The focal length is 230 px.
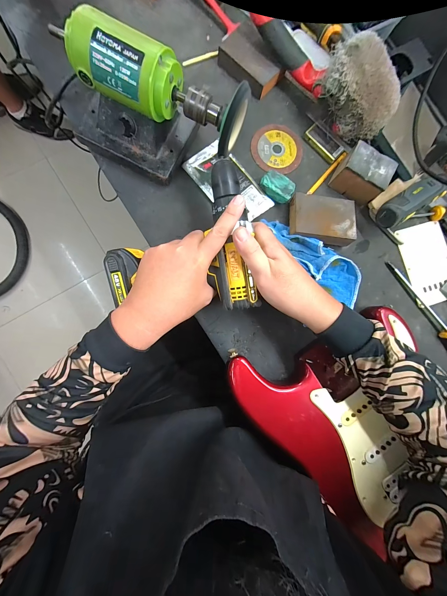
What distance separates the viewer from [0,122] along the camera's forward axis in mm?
1068

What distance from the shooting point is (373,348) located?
262 mm

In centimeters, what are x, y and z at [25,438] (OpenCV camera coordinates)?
(-23.6, 16.8, 27.2)

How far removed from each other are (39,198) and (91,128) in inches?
40.34

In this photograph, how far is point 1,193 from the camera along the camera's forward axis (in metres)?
1.055

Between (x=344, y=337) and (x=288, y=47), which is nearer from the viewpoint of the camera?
(x=344, y=337)

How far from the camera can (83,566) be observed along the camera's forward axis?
0.540 ft

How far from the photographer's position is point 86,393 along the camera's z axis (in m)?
0.282

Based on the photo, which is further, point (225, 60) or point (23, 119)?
point (23, 119)

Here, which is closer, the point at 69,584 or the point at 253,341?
the point at 69,584

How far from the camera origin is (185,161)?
1.216 feet

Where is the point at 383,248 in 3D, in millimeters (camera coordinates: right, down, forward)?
(279, -87, 398)

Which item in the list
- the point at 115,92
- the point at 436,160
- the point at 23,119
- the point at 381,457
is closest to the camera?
the point at 115,92

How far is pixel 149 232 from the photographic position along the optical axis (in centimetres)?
36.5

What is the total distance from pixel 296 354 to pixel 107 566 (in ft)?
0.988

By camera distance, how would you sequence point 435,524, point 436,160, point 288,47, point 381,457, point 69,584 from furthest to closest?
point 436,160
point 288,47
point 381,457
point 435,524
point 69,584

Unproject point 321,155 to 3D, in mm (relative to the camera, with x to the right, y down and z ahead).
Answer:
(173, -251, 401)

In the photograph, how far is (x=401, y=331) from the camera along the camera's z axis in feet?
1.110

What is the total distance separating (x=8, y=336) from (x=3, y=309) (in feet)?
0.407

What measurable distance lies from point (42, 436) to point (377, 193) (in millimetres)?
587

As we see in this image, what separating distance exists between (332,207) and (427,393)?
281mm

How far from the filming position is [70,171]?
111.1 centimetres

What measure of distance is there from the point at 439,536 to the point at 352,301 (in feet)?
0.879
